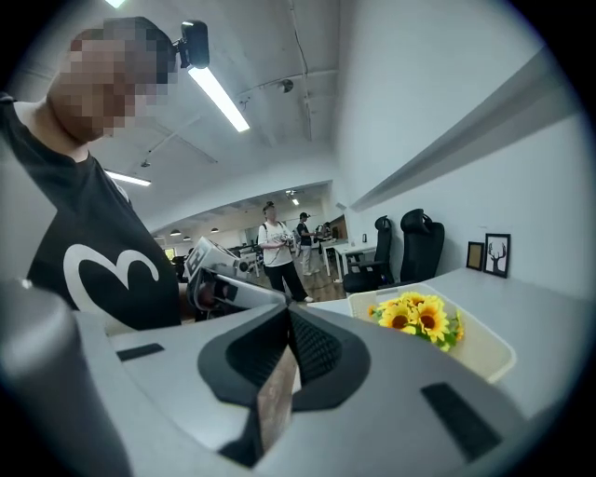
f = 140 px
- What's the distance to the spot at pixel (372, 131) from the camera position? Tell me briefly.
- Somewhere near 106 cm.
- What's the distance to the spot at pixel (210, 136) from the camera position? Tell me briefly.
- Somewhere near 215 cm.
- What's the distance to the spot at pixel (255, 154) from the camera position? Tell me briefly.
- Somewhere near 284 cm.
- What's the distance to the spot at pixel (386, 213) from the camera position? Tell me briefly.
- Somewhere near 146 cm.
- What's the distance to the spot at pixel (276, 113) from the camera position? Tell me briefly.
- Somewhere near 190 cm.
